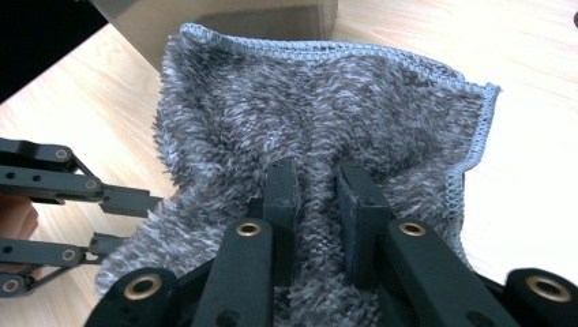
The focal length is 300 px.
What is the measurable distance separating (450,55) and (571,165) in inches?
5.10

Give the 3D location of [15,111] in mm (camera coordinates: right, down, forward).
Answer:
(-365, -70, 394)

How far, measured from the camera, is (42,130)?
36.0 centimetres

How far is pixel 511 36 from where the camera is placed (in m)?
0.26

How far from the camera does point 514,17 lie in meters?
0.27

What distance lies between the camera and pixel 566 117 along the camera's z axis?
0.21 metres

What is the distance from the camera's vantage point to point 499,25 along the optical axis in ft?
0.90

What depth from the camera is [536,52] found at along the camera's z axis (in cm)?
24.8

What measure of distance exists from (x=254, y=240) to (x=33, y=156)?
153mm

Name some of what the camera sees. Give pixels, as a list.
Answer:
- shaggy towel (321,128)

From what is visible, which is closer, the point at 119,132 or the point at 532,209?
the point at 532,209

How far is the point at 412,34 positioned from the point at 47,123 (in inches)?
17.11

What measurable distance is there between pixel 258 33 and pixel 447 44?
17.6 cm

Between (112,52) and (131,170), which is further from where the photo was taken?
(112,52)

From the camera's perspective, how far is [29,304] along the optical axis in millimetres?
242

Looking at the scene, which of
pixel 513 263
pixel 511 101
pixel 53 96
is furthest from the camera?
pixel 53 96

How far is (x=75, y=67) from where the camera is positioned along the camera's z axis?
0.41 meters

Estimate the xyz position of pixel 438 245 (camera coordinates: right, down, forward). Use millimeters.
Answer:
(32, 18, 64)
